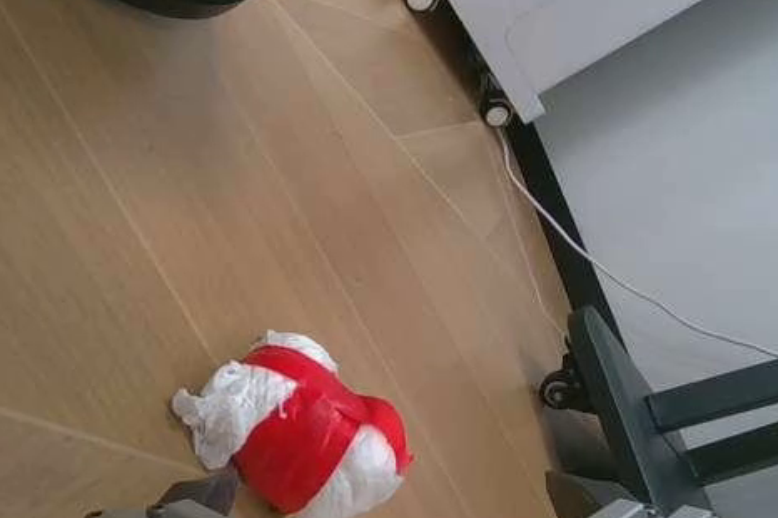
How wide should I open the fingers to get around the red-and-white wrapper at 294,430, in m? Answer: 0.052 m
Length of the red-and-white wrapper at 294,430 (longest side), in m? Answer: 0.077 m
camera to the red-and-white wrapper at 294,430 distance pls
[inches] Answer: 9.0 in
